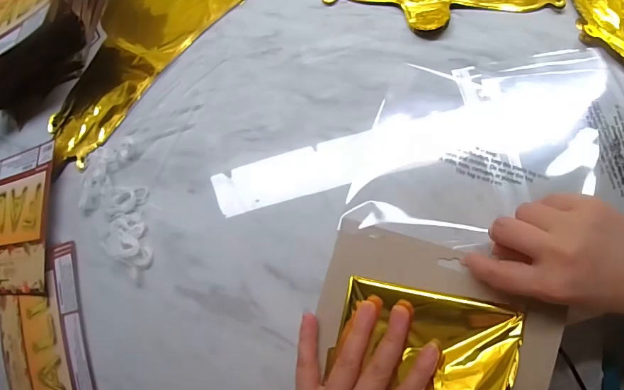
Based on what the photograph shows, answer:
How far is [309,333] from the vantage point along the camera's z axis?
0.33 meters

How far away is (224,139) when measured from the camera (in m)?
0.41

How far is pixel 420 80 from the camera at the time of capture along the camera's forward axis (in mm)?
376

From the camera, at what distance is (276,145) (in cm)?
39.4

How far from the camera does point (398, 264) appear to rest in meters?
0.34

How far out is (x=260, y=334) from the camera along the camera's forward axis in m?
0.35

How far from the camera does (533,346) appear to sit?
273 mm

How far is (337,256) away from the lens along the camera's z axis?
1.160 feet

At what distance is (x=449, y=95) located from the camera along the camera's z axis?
1.207ft
